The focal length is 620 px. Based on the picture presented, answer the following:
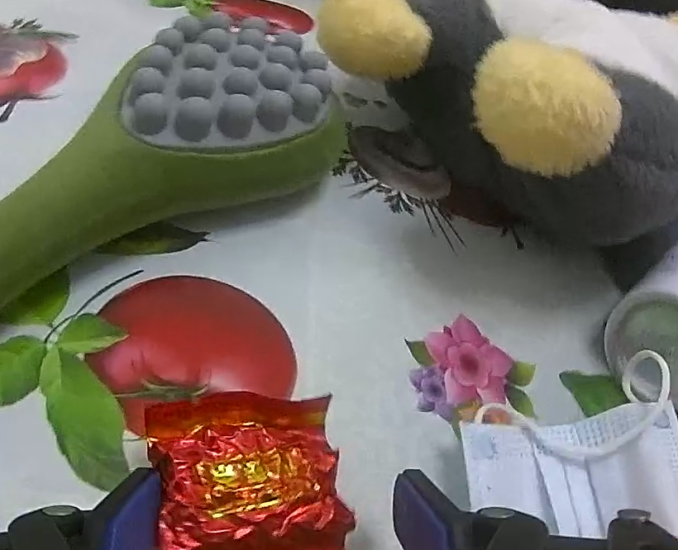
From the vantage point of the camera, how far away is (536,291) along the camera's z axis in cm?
28.2

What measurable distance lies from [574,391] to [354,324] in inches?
4.02

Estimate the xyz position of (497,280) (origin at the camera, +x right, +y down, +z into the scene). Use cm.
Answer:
(7.2, 0.2, 27.7)

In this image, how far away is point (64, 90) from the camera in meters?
0.266

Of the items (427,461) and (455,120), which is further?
(455,120)

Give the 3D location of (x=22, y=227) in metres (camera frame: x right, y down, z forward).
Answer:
(-0.100, -0.017, 0.180)

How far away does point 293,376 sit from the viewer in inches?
8.14

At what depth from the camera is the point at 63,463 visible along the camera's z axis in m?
0.160

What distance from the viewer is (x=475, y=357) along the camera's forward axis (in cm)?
24.2

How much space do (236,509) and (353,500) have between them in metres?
0.055

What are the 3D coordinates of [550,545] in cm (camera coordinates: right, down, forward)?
(3.7, 4.5, 9.4)

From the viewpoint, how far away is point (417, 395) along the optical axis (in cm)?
21.9

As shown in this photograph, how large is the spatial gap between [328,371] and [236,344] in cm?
3.3

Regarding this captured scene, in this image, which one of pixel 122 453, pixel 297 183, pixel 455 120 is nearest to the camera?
pixel 122 453

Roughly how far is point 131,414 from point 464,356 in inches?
5.09

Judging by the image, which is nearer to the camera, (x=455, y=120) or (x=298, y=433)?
(x=298, y=433)

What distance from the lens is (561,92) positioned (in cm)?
20.2

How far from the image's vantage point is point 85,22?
30.3 centimetres

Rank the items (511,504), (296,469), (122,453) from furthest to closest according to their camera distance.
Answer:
(511,504), (122,453), (296,469)

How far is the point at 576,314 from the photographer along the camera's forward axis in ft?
0.925

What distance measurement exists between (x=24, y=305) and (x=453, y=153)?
0.203 metres

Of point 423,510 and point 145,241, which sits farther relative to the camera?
point 145,241

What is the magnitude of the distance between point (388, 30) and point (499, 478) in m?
0.188
